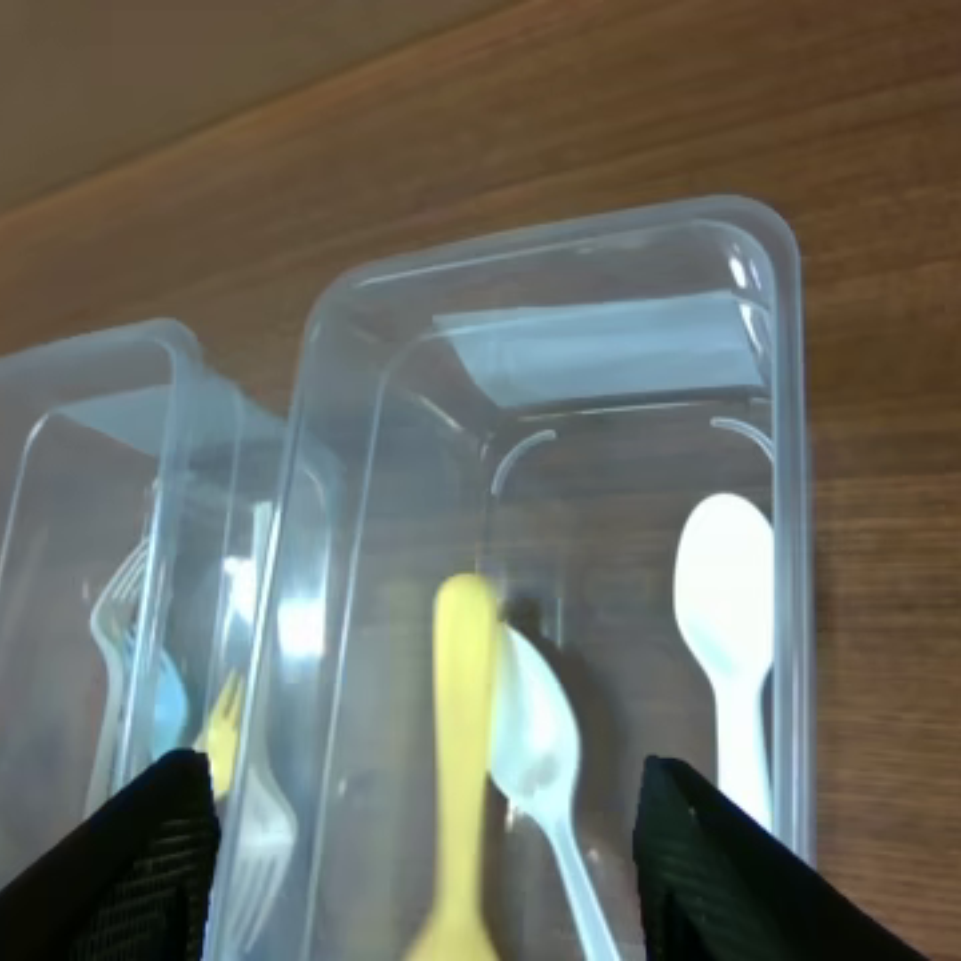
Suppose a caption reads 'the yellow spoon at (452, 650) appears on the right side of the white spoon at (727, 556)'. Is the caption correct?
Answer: No.
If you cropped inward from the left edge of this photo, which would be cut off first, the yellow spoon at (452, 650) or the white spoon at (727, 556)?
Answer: The yellow spoon.
